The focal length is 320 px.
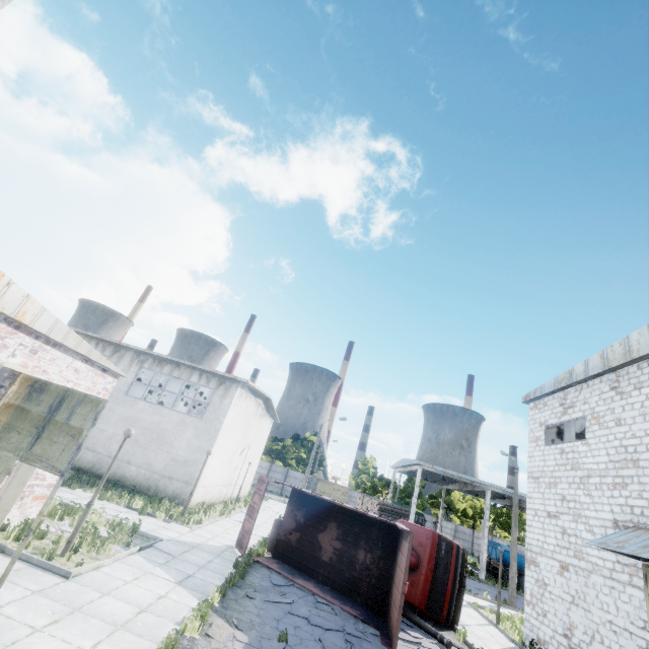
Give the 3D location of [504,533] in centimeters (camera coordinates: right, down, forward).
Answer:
(3169, 3686, 5712)

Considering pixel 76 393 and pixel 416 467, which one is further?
pixel 416 467

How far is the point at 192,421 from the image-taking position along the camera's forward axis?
20766 millimetres

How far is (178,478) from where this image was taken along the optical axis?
1934 cm

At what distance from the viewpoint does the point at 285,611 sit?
9.84 m

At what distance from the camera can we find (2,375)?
22.0 metres

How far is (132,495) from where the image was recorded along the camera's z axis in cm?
1600

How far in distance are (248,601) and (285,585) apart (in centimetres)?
278

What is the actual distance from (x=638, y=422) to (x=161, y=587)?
1634 centimetres

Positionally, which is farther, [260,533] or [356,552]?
[260,533]

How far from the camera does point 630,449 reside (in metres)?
11.7

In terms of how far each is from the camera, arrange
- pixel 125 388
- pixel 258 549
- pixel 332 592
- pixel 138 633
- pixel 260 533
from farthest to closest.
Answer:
pixel 125 388 → pixel 260 533 → pixel 258 549 → pixel 332 592 → pixel 138 633

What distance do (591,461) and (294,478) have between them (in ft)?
141

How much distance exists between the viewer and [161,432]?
67.1ft

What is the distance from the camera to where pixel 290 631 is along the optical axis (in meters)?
8.77

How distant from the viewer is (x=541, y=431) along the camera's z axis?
55.8 ft

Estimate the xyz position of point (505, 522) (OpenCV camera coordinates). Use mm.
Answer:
(32004, 35053, 57375)

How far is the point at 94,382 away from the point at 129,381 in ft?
40.4

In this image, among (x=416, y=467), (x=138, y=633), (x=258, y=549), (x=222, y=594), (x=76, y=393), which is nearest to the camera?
(x=138, y=633)

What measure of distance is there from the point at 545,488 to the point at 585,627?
5115 mm

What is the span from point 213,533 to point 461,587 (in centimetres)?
1153

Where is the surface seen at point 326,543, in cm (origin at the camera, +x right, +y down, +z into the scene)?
(7, 934, 1388)

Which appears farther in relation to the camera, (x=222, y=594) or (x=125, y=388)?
(x=125, y=388)
